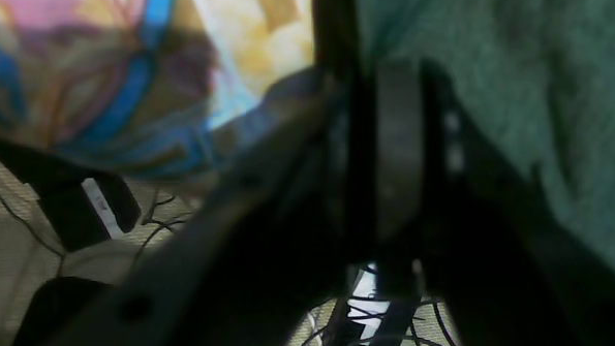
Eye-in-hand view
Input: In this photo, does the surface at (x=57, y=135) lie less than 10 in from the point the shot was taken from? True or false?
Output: True
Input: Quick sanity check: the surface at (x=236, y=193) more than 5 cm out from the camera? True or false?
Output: True
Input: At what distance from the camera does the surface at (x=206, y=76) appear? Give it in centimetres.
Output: 11.7 cm or so.
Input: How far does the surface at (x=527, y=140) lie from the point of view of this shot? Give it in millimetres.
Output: 116 mm from the camera.
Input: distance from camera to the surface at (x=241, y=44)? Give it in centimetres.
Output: Roughly 11.6 cm from the viewpoint.
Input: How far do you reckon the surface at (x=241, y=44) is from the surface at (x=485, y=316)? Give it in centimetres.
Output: Best guess: 7.0 cm.
